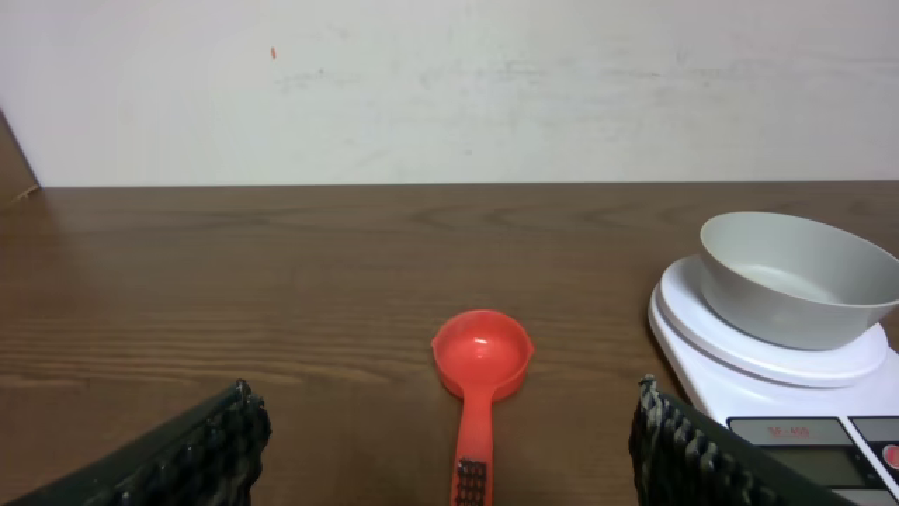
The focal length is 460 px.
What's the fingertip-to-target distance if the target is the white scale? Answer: About 10.9 inches
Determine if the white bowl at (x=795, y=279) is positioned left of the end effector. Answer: Nope
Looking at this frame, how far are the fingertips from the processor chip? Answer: There isn't a processor chip in this view.
